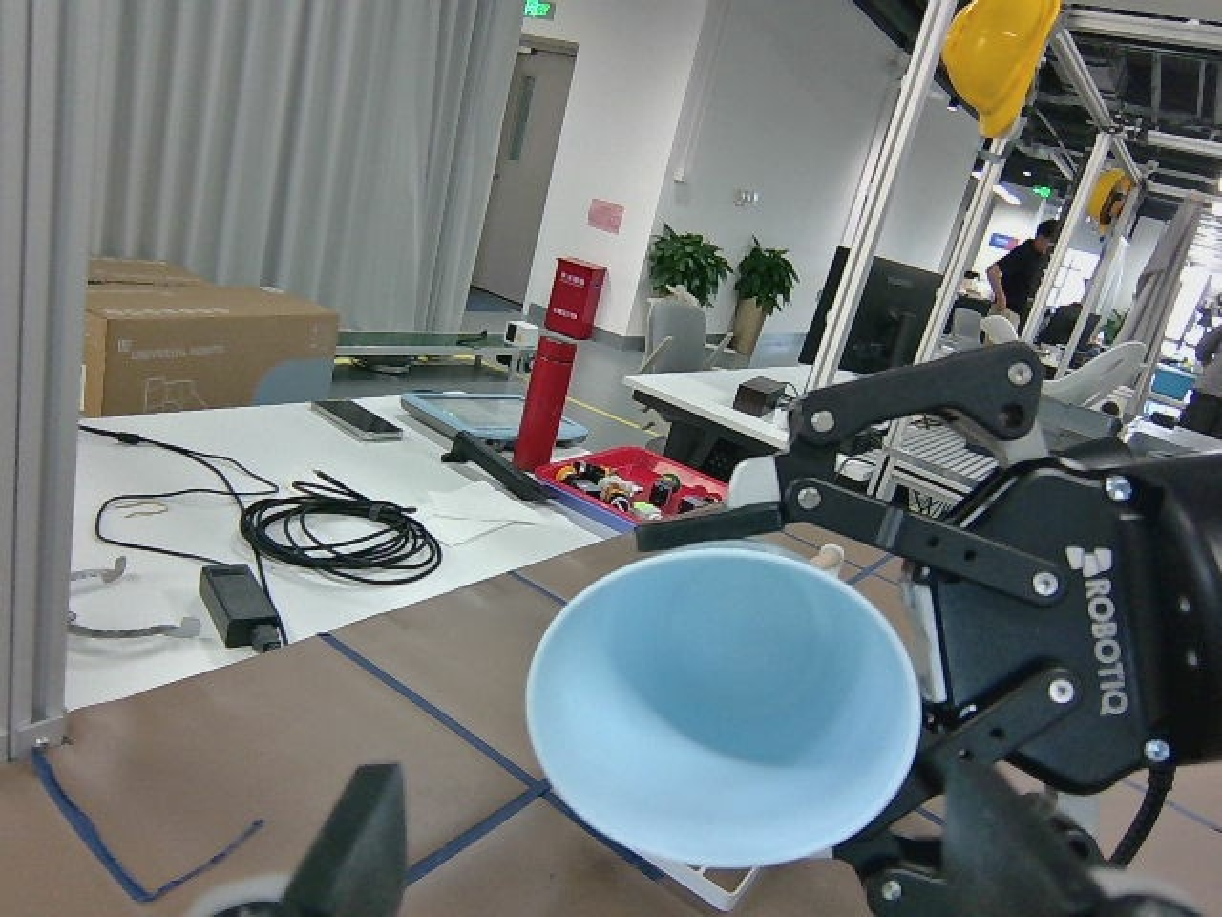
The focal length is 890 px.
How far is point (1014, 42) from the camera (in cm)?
163.4
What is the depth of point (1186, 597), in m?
0.216
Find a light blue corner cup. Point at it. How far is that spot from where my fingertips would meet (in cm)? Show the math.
Where the fingertips would meet: at (684, 779), depth ≈ 16.0 cm
Light blue corner cup: at (722, 702), depth ≈ 23.4 cm
Forward = object depth - fingertip depth = 23.4 - 16.0 = 7.4 cm
Right of the fingertips ≈ 1.6 cm
Down from the fingertips ≈ 0.6 cm
Total distance = √(forward² + right² + down²) = √(7.4² + 1.6² + 0.6²) = 7.6 cm
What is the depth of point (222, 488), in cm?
111.4
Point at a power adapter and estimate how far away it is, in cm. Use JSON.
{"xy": [243, 616], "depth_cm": 81.3}
